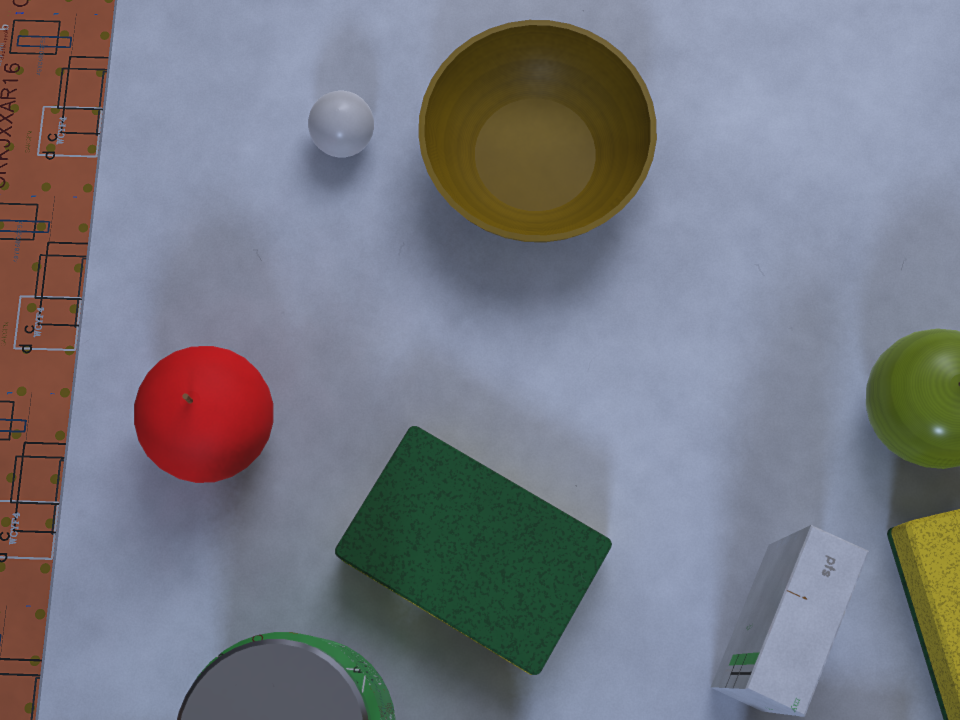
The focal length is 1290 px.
Input: What's the camera depth reading for the spot at [924, 647]? Use mm. Roughly is fine. Digits only.
Output: 609
Input: Quick one: the box seen at [790, 621] nearer the lens than the bowl seen at [537, 130]?
Output: Yes.
Input: Kindly provide the distance between the ball seen at [341, 123] and the sponge seen at [474, 549]. Use mm. Roughly is fine. Digits only.
Output: 221
Input: The ball seen at [341, 123] is how far from the camera? Use mm. Roughly is fine. Digits only.
Output: 645
Input: Which lies at a shorter distance from the camera: the spot at [377, 578] or the spot at [62, 32]?
Output: spot at [377, 578]
Input: Could you estimate how far the sponge seen at [474, 549] is from the camera? Use mm. Roughly is fine. Digits only.
Output: 598
Input: The spot at [606, 438] and the bowl seen at [537, 130]: distance? Use mm. Roughly is fine. Digits only.
Output: 165
